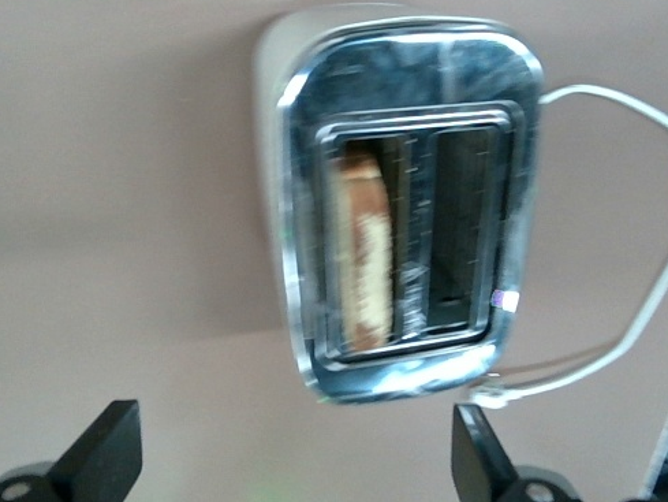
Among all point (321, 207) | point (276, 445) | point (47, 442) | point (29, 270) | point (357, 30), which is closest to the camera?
point (357, 30)

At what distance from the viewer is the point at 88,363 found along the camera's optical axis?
0.52 metres

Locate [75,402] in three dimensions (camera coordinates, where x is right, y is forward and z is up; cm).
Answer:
(-25.7, 53.3, -15.1)

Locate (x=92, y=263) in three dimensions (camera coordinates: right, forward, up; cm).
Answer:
(-21.4, 46.8, -1.1)

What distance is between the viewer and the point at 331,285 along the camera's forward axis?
1.049 feet

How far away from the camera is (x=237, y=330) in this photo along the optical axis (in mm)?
533

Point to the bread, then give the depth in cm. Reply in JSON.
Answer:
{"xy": [364, 251], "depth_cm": 26.4}

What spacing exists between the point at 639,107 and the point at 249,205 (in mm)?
391

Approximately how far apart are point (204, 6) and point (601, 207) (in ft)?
1.44

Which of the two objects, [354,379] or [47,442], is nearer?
[354,379]

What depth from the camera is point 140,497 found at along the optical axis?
61.1 cm

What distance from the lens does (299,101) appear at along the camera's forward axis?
0.26m

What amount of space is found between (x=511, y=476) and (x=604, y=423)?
0.72m

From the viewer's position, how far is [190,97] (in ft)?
1.38

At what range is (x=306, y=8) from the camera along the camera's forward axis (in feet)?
1.32

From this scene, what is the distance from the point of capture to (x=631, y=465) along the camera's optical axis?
78.4cm

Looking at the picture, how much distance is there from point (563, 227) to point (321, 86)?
394 millimetres

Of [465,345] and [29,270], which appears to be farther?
[29,270]
